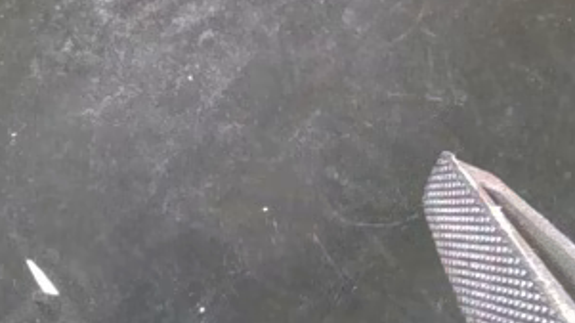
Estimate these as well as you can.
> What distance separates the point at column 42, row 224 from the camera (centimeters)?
27.0 cm
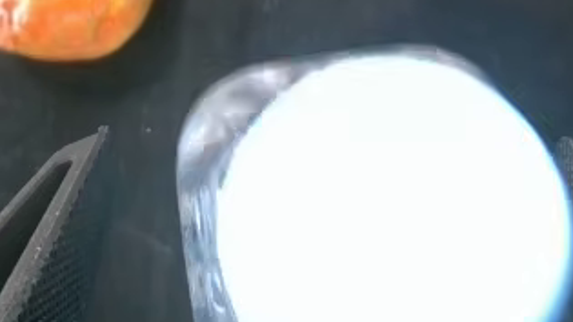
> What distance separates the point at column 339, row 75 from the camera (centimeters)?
9.6 cm
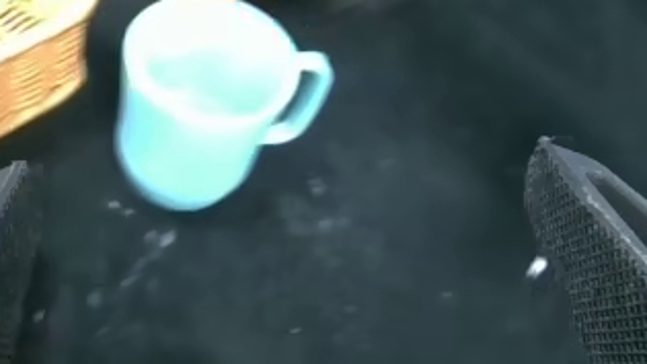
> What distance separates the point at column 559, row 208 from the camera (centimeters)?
12.0 cm
